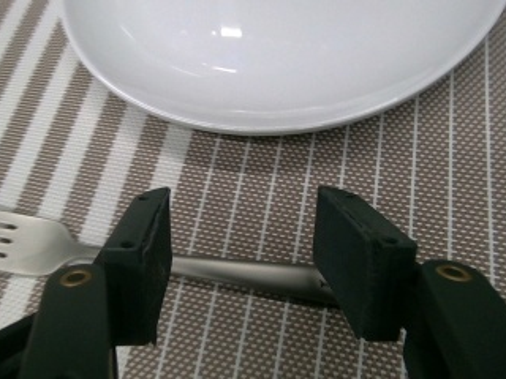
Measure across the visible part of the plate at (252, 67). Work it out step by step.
Physical size: about 13.9 cm
Edge pixels: (87, 67), (453, 67)
Size in the image = 453 - 87 = 366 px
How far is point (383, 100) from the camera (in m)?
0.121
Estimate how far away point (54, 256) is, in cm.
13.5
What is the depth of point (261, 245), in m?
0.127
